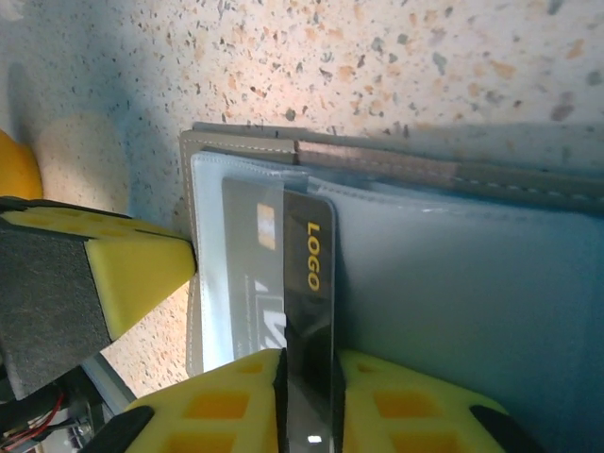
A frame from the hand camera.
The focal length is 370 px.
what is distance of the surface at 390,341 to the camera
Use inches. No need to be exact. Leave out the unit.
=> 3
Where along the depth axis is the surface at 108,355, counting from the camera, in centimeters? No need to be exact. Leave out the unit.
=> 27
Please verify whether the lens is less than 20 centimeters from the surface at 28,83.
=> no
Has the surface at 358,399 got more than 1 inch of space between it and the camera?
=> yes
